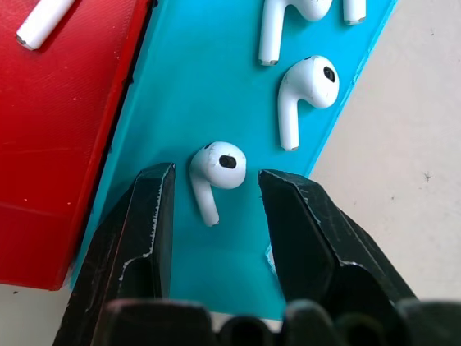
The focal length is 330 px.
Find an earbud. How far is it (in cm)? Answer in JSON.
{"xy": [218, 165], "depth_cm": 9.4}
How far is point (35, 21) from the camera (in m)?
0.075
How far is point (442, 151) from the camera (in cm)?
13.1
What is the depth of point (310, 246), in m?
0.067
